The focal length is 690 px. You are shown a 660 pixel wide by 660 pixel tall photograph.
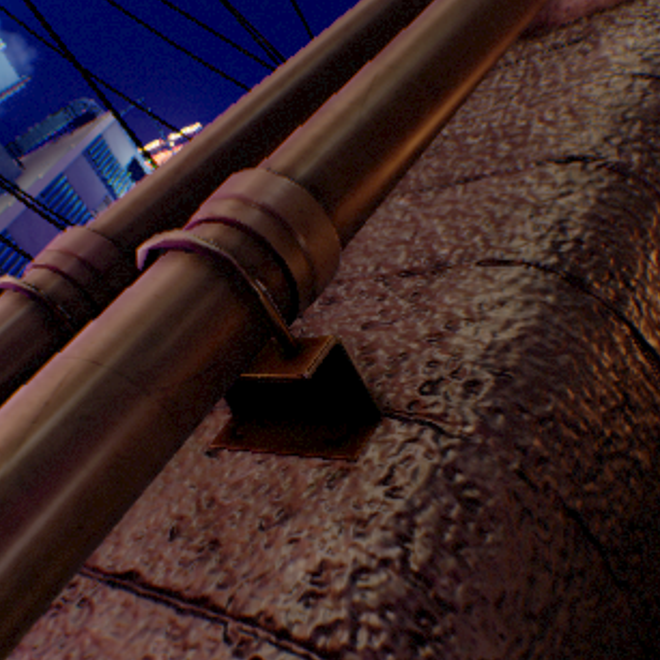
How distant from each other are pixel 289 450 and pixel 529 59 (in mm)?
1681

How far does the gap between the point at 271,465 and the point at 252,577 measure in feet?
0.74

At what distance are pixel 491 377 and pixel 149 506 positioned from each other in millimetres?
616

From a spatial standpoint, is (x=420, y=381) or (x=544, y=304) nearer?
(x=420, y=381)

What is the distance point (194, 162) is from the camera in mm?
1639

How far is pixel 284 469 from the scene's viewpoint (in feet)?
3.54

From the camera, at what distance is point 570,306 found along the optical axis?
4.06 ft

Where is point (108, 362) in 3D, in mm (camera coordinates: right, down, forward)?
(-274, 41, 825)

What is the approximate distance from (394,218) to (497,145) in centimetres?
33

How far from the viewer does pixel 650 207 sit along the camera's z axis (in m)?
1.49

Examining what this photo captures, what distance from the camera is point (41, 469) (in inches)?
28.6

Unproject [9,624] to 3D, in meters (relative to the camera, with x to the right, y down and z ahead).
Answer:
(-0.34, 0.31, 0.68)

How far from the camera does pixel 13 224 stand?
13.9m

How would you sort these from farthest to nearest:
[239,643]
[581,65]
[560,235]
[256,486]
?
[581,65], [560,235], [256,486], [239,643]

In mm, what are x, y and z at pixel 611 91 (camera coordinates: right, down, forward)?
(665, -564, 1757)

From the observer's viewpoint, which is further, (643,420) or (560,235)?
(560,235)

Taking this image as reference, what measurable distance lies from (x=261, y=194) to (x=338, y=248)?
0.15 m

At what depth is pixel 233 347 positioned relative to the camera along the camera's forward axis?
940 millimetres

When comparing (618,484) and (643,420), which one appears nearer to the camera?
(618,484)

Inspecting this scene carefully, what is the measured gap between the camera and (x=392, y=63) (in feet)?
4.52

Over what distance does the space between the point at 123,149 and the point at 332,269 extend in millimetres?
21990

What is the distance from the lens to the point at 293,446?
1.11 meters

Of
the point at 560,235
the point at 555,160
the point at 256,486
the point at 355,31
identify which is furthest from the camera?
the point at 355,31
